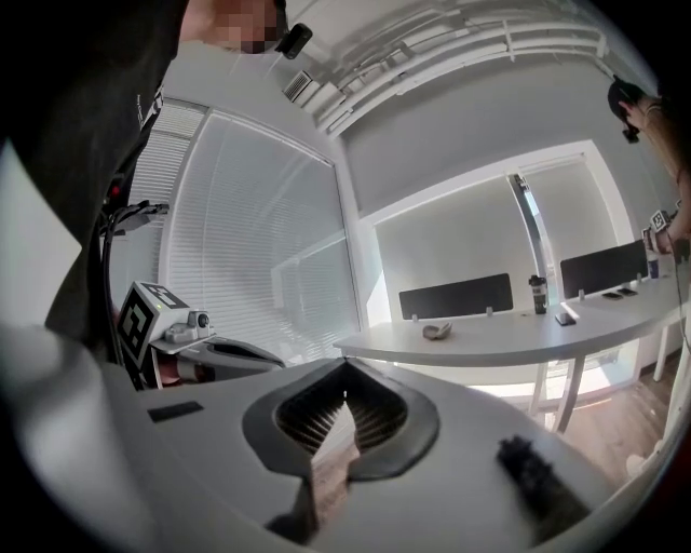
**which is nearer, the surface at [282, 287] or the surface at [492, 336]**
the surface at [492, 336]

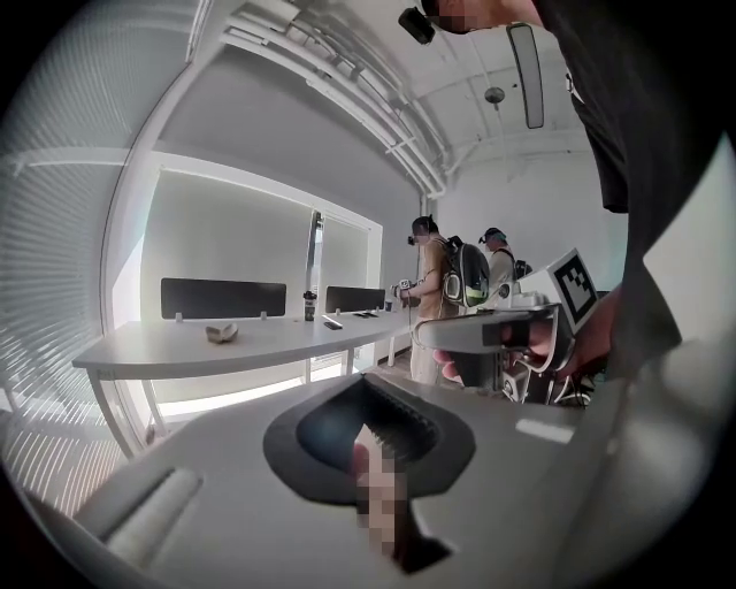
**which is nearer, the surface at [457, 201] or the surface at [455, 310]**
the surface at [455, 310]

